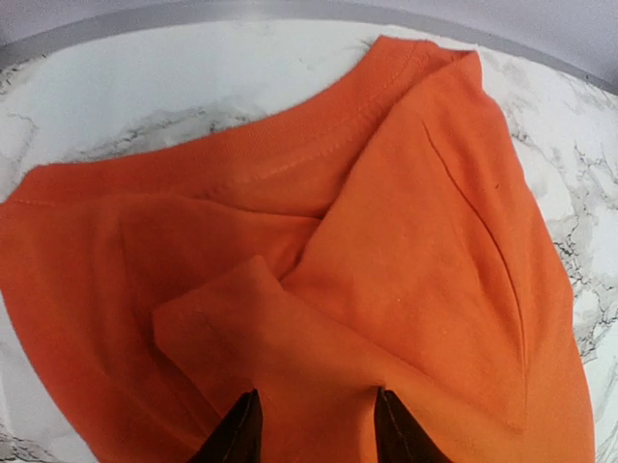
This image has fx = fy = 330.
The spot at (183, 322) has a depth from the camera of 9.8cm.
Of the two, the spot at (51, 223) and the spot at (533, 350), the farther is the spot at (533, 350).
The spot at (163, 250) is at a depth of 10.4cm.
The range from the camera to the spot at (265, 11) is 13.7cm.
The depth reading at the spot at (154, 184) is 11.1cm.
